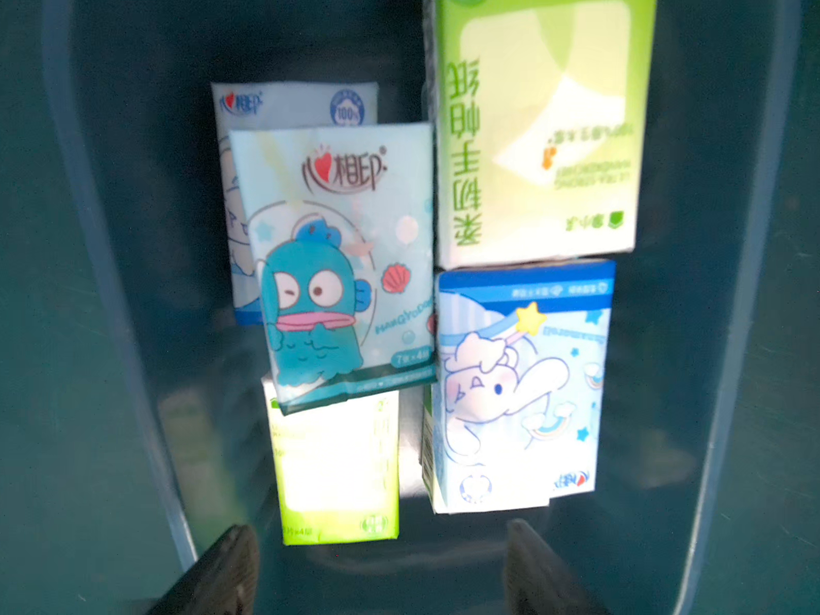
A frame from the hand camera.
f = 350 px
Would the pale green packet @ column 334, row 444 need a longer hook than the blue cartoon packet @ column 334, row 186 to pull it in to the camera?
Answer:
yes
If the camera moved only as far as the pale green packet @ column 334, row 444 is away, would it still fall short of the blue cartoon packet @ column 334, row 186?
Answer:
no
